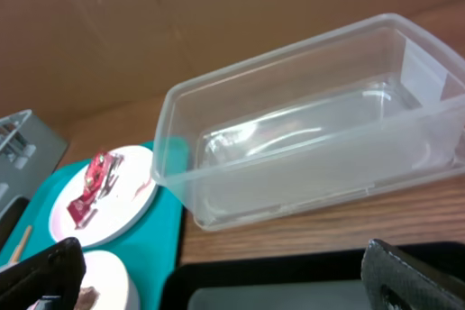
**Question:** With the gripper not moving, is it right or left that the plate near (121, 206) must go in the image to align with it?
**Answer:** right

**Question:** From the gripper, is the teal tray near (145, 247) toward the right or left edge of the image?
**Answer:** left

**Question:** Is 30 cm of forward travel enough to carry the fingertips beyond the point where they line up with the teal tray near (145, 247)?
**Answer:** yes

